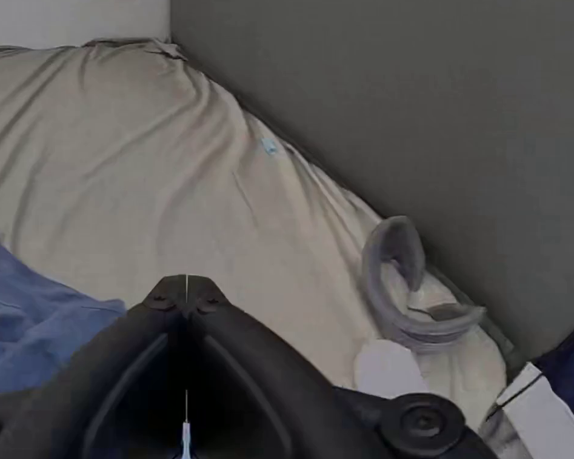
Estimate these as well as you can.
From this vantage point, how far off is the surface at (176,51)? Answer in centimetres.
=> 105.9 centimetres
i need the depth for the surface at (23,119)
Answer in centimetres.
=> 54.0 centimetres
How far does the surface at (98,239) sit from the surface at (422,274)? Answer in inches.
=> 16.7 inches
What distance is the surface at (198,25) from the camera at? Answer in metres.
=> 0.925 metres
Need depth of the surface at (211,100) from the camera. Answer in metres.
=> 0.798 metres
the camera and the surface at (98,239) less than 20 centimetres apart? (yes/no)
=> No
